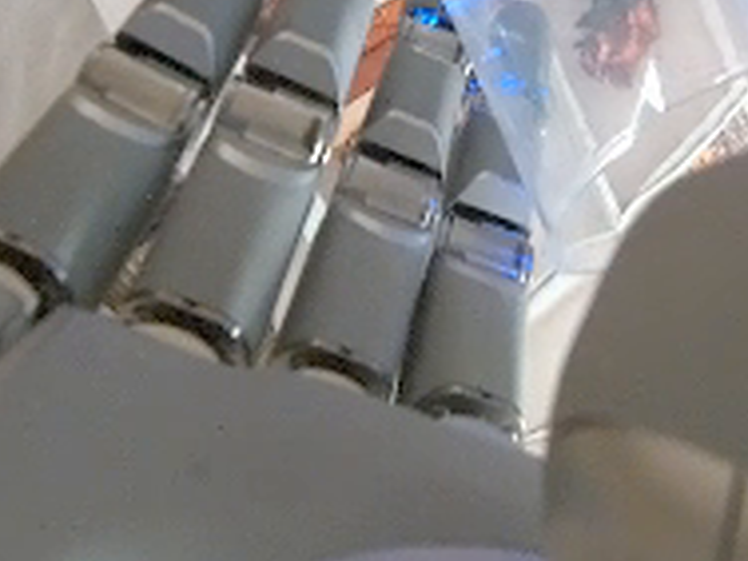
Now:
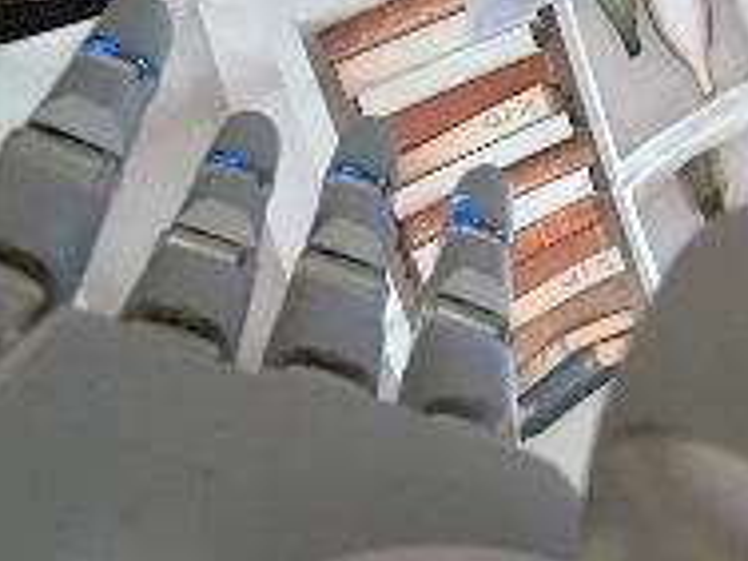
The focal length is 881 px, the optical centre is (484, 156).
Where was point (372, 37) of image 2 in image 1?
out of view
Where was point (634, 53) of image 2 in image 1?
out of view
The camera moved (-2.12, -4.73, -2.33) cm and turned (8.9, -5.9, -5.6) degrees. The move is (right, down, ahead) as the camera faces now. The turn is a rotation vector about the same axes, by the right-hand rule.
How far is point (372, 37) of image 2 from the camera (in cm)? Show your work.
Match in image 1: out of view, so can't triangulate
Estimated depth ≈ 50.4 cm
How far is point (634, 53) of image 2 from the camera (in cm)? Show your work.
Match in image 1: out of view, so can't triangulate
Estimated depth ≈ 59.5 cm
